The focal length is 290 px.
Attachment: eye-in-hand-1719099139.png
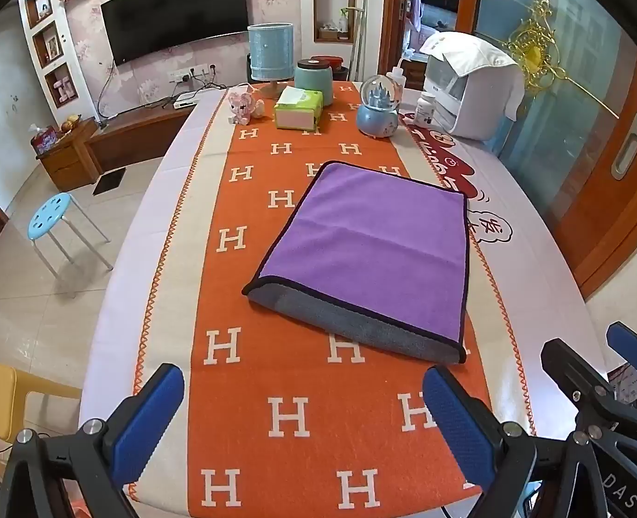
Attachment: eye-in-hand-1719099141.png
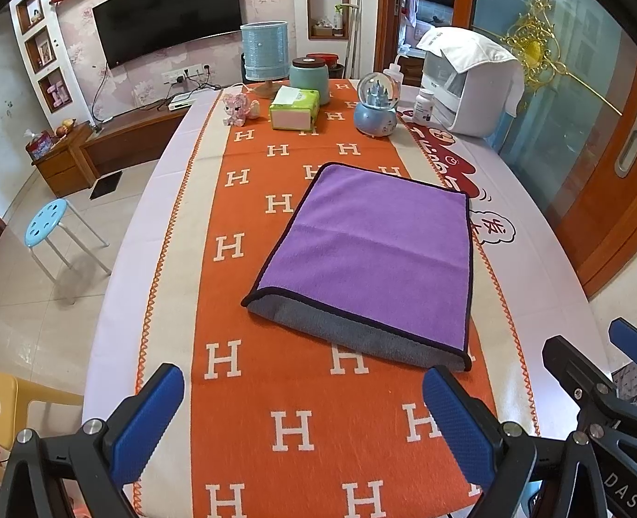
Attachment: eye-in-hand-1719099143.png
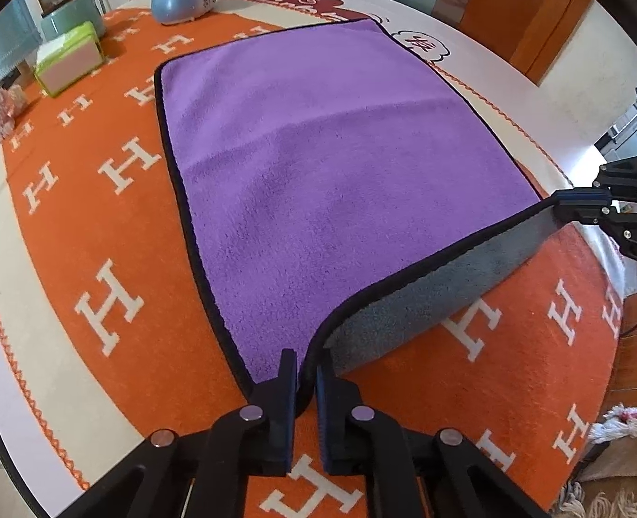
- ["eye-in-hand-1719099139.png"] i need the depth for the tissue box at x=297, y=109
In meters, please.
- 0.603m.
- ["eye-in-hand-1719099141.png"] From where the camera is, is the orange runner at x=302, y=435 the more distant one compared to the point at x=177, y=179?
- No.
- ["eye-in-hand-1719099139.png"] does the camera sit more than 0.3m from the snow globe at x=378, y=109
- Yes.
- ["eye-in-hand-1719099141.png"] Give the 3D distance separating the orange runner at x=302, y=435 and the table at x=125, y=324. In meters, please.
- 0.287m.
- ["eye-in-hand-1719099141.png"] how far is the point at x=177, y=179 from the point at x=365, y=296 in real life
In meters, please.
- 0.441m.
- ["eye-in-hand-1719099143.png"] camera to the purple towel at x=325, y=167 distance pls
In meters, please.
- 0.186m.
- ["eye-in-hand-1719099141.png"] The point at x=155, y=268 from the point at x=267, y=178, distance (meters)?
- 0.258m.
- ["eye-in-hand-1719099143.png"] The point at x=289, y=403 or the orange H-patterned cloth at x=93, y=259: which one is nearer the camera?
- The point at x=289, y=403.
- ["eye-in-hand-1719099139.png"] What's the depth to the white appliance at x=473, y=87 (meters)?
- 0.548m.
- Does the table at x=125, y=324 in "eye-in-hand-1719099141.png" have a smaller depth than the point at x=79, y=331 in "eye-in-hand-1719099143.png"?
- No.
